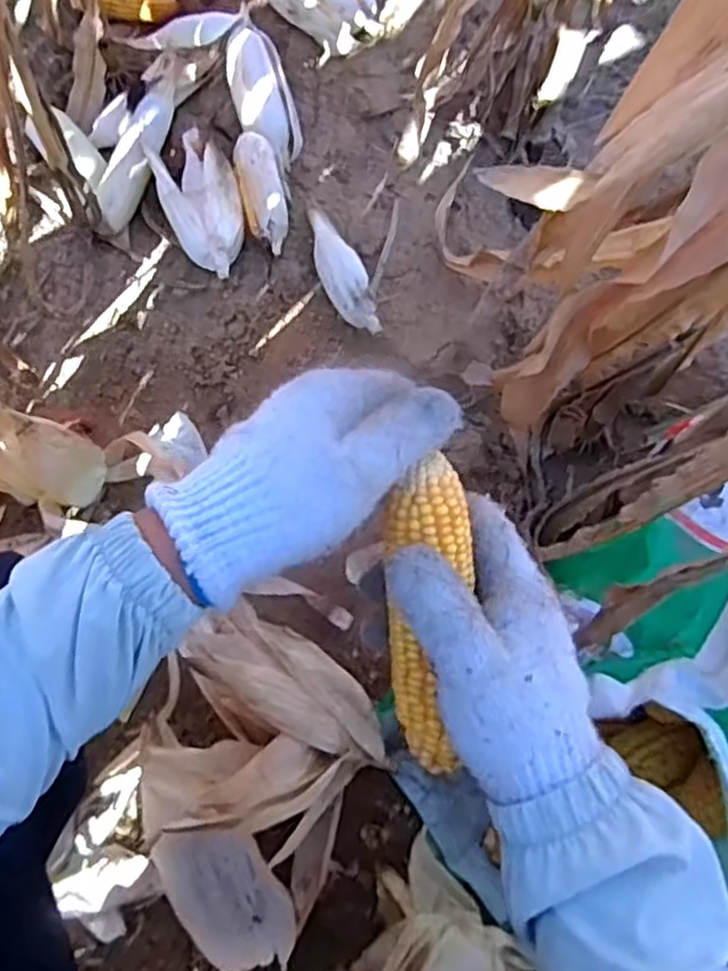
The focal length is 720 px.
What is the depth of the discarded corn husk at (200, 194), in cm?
96.0
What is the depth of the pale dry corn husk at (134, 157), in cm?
99.8
